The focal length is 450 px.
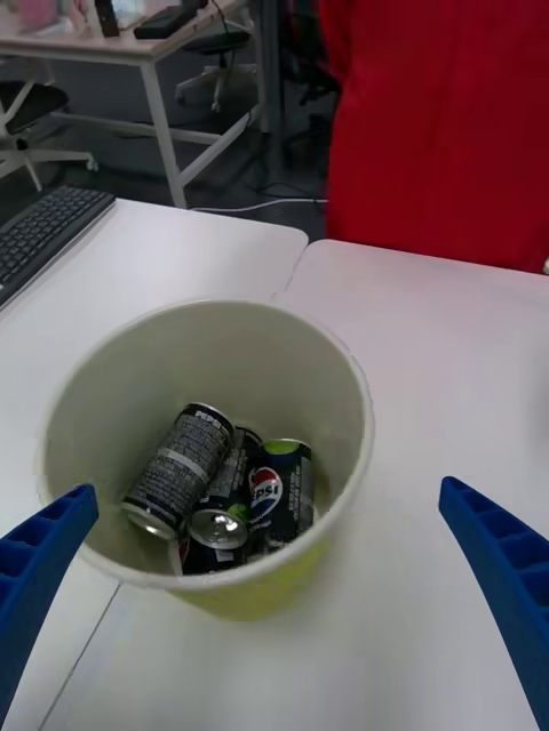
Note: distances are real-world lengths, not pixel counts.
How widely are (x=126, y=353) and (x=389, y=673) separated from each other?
341 millimetres

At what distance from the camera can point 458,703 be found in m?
0.357

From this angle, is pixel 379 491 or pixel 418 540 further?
pixel 379 491

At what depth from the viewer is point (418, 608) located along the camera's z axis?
1.317 feet

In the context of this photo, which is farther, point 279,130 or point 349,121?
point 279,130

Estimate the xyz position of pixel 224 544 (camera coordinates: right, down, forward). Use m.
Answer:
(-0.037, 0.135, 0.342)

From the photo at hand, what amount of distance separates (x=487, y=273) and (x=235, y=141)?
8.246 ft

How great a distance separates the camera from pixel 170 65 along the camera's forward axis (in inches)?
145.62

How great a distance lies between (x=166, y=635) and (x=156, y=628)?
1.2cm

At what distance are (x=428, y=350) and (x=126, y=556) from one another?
1.461 ft

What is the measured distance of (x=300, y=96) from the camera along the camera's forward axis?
2.777 metres

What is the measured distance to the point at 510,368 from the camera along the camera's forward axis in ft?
1.837

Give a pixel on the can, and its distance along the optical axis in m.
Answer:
(177, 464), 0.356 m

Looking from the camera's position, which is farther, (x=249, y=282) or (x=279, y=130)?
(x=279, y=130)

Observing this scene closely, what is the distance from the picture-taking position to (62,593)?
0.432m

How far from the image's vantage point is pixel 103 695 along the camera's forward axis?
37.9cm

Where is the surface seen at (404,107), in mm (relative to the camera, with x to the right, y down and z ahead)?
(170, -338, 579)

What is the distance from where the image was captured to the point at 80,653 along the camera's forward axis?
0.400m
